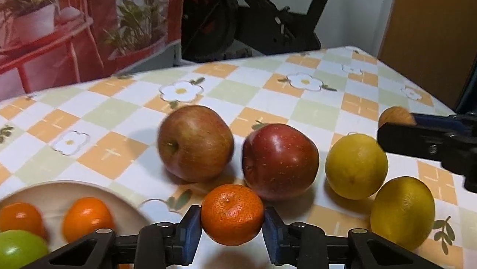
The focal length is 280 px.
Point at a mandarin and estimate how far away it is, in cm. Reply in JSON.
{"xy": [231, 215], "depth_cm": 13.4}
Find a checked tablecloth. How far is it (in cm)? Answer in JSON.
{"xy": [107, 122], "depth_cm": 29.5}
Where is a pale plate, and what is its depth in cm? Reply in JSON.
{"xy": [51, 193], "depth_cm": 18.7}
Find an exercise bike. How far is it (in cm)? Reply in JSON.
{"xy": [266, 4], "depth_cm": 92.2}
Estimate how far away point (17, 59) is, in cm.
56.7
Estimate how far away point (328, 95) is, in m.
0.366
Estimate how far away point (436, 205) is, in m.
0.221
